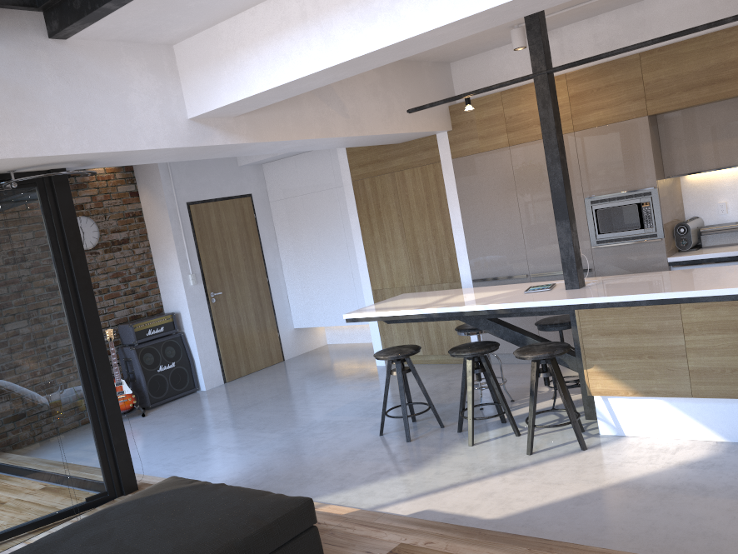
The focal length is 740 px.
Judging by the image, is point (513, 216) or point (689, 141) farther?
point (513, 216)

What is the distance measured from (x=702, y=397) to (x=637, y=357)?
16.1 inches

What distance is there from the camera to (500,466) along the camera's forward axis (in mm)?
4493

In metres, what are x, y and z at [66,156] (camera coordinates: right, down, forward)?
(-1.63, -0.65, 3.97)

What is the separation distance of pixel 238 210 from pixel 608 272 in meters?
4.53

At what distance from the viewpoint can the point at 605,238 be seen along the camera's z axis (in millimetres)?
6197

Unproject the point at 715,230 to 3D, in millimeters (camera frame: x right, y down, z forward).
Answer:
(2781, -372, 6001)

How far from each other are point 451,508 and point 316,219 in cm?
537

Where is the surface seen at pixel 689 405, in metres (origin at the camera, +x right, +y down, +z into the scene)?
(1.87, 0.75, 4.34)

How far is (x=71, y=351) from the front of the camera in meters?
4.44

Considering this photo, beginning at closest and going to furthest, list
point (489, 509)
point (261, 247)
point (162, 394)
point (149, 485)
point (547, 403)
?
point (489, 509)
point (149, 485)
point (547, 403)
point (162, 394)
point (261, 247)

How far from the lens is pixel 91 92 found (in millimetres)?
4061

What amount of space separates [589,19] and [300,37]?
3198mm

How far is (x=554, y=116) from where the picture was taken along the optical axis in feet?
15.8

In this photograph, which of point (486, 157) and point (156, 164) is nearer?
point (486, 157)

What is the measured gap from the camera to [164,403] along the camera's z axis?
8022mm

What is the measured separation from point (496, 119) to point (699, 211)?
6.14ft

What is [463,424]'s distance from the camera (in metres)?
5.43

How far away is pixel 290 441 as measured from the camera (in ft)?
19.0

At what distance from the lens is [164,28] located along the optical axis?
13.6 feet

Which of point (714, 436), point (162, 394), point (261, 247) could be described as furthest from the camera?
point (261, 247)

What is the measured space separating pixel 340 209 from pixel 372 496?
15.6 feet

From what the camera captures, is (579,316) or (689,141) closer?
(579,316)
